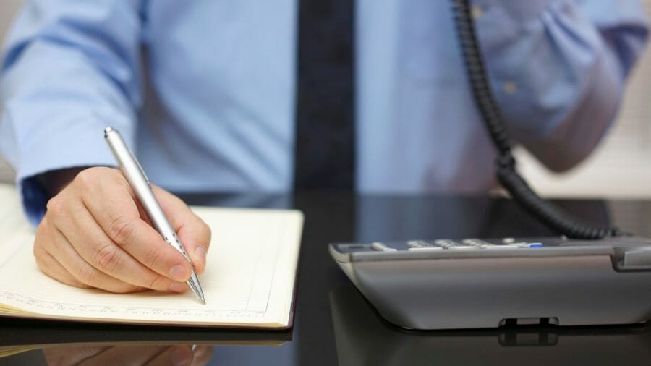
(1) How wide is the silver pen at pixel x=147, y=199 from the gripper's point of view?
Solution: ~0.010 meters
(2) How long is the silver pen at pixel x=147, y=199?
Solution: ~0.130 meters
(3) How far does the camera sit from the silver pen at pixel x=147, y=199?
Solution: ~0.630 meters
